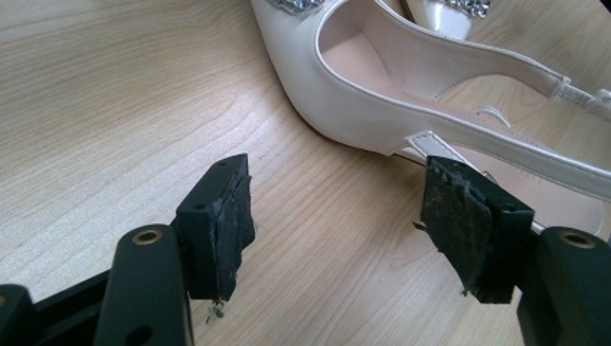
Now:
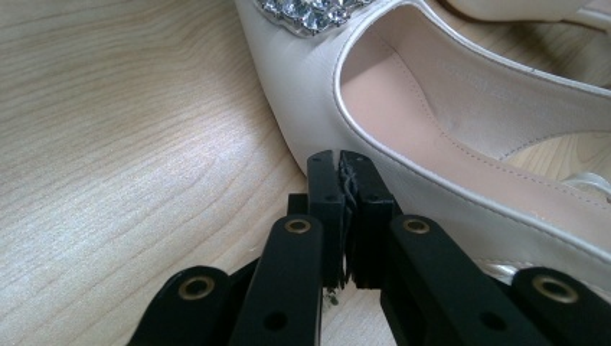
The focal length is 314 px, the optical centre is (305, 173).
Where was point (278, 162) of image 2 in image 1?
[279, 104]
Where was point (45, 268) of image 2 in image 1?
[130, 157]
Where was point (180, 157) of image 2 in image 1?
[212, 97]
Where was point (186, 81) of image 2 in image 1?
[215, 48]
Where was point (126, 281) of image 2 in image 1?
[179, 170]
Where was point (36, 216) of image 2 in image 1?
[123, 126]
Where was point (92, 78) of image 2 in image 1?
[153, 43]
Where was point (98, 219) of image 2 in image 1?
[161, 131]
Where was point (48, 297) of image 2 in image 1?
[133, 174]
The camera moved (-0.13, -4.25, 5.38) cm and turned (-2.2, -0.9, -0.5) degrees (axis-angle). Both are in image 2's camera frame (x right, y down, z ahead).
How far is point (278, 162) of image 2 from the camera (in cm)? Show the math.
Match in image 1: (279, 104)
Lens distortion: small
With the camera's turn undone = (279, 104) rotated by (2.2, 0.9, 0.5) degrees = (284, 91)
Shift in y = 91 − 162 = -71 px
Pixels from centre = 91 − 173 = -82 px
Depth = (focal length × move down − pixels from centre × move ahead) ÷ shift = (314 × (-4.25) − (-82) × 5.38) ÷ (-71) = (-1334.5 − (-441.16)) ÷ (-71) = -893.34 ÷ (-71) = 12.6 cm
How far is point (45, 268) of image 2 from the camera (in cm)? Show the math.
Match in image 1: (130, 157)
Lens distortion: small
With the camera's turn undone = (130, 157) rotated by (2.2, 0.9, 0.5) degrees = (136, 144)
Shift in y = 144 − 268 = -124 px
Pixels from centre = 144 − 173 = -29 px
Depth = (focal length × move down − pixels from centre × move ahead) ÷ shift = (314 × (-4.25) − (-29) × 5.38) ÷ (-124) = (-1334.5 − (-156.02)) ÷ (-124) = -1178.48 ÷ (-124) = 9.5 cm
